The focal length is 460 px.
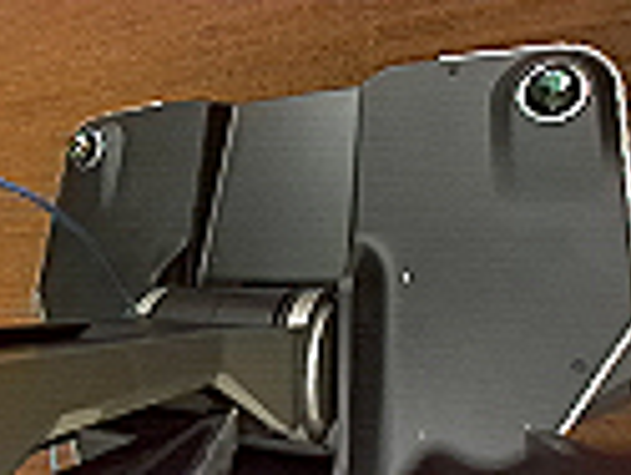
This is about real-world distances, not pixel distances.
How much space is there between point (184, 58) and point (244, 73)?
0.148m

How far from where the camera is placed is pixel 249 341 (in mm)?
288

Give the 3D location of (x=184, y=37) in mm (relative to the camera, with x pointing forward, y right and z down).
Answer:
(880, -255, -388)

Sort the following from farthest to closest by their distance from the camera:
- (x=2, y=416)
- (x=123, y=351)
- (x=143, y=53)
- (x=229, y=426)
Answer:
(x=143, y=53) > (x=123, y=351) > (x=2, y=416) > (x=229, y=426)

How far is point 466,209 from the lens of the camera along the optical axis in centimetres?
40.9

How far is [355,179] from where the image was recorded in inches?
17.79

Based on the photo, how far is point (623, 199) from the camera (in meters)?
0.372

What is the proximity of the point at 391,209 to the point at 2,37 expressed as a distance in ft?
3.793

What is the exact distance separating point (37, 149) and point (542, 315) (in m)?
1.073

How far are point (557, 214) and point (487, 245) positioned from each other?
61 mm

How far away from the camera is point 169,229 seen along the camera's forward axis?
1.687 ft

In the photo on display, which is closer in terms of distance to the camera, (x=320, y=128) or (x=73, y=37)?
(x=320, y=128)

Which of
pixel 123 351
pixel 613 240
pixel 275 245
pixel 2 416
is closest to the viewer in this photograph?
pixel 2 416

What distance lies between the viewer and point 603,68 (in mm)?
395

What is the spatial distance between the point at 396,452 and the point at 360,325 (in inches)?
4.22

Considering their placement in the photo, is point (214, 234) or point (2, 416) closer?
point (2, 416)

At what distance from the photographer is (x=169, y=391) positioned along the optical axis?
0.218 meters

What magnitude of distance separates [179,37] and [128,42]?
0.426 ft

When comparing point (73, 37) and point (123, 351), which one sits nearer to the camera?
point (123, 351)

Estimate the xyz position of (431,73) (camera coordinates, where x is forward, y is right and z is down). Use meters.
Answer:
(0.449, 0.114, -0.161)

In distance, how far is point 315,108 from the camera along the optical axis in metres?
0.537

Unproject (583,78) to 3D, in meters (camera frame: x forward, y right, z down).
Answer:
(0.393, 0.228, -0.136)

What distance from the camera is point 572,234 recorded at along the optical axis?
1.242 feet
